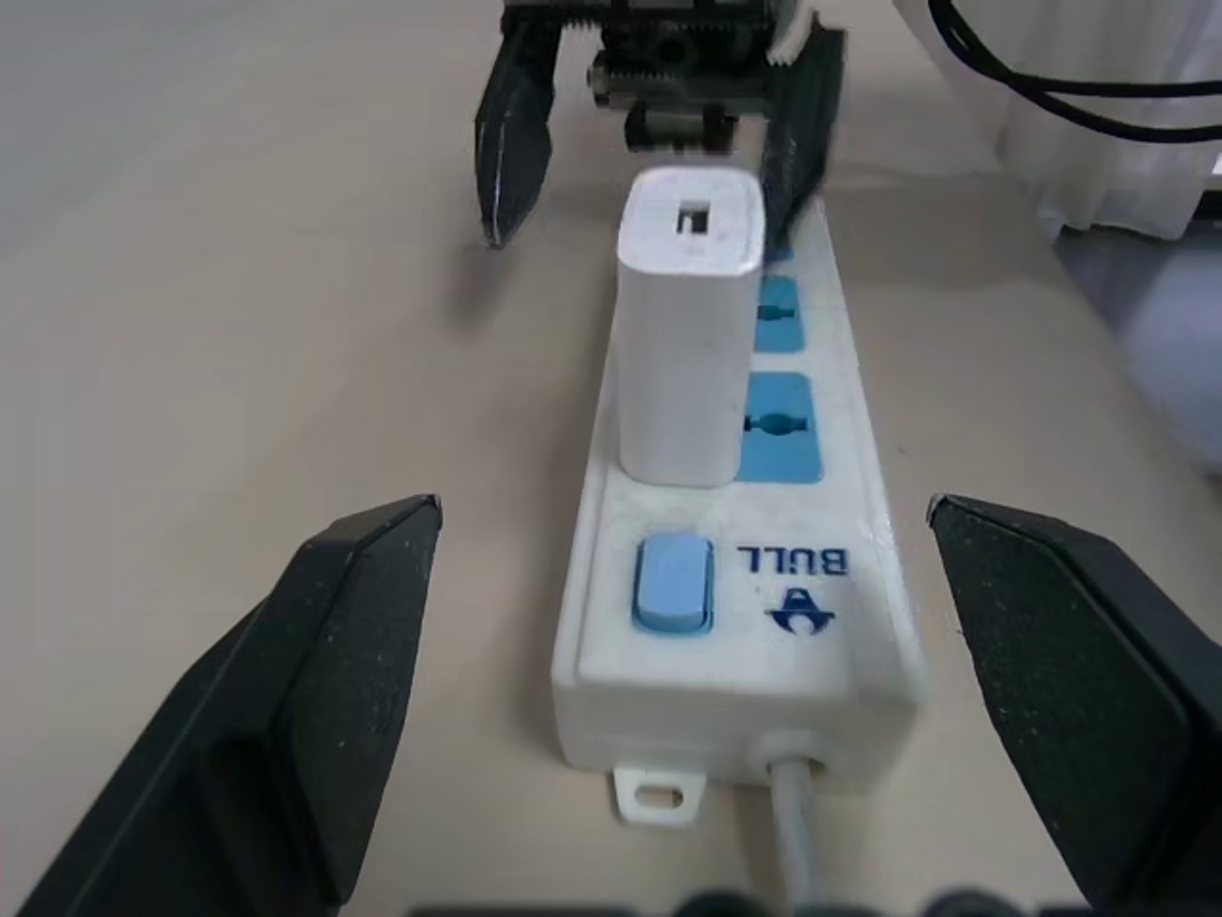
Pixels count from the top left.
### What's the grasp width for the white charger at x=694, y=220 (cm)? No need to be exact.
About 2 cm.

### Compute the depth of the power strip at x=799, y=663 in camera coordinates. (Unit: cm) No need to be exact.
The camera is 11 cm from the power strip at x=799, y=663.

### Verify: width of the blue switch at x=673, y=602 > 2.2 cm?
nope

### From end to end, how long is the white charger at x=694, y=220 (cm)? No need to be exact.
It's 6 cm long.

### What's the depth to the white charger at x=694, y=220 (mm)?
Close to 123 mm.

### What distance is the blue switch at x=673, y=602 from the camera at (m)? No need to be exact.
Estimated at 0.12 m.

